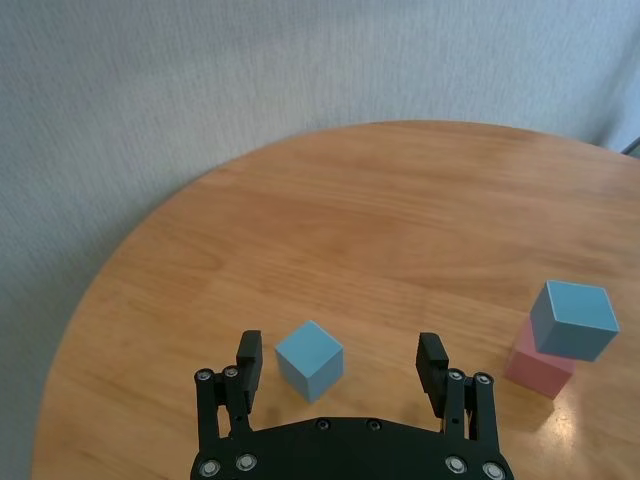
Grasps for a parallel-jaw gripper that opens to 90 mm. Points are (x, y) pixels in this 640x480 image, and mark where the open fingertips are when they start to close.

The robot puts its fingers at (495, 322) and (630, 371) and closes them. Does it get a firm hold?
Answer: Yes

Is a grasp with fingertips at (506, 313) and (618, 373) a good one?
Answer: Yes

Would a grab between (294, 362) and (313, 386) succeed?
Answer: No

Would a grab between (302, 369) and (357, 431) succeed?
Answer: No

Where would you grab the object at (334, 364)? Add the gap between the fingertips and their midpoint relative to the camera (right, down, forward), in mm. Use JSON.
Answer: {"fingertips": [[264, 404], [353, 337]], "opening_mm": 72, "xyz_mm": [-2, 79, 247]}

